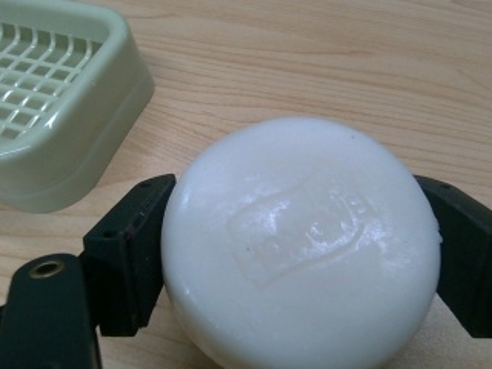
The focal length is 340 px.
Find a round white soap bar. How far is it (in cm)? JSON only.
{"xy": [300, 239], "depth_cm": 6.8}
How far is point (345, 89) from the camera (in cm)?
16.2
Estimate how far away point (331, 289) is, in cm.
6.4
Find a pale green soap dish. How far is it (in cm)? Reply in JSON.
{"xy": [46, 85], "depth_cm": 14.3}
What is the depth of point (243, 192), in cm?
7.4
